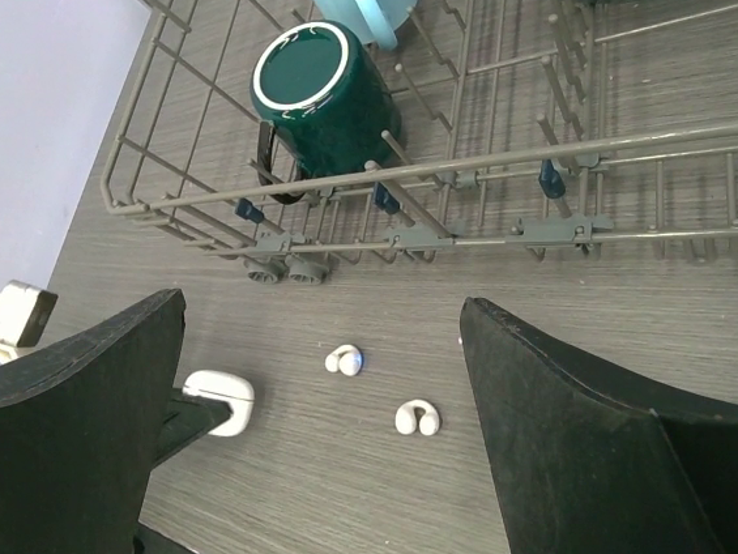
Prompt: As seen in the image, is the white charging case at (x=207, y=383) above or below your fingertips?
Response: Below.

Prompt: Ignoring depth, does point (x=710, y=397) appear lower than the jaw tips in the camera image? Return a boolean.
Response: True.

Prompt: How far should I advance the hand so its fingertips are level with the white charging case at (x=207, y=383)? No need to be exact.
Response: 88 millimeters.

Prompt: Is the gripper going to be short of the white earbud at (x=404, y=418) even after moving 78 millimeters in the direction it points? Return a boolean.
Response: False

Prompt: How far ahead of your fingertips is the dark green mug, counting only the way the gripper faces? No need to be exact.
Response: 194 millimeters.

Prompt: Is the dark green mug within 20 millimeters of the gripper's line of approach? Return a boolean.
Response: False

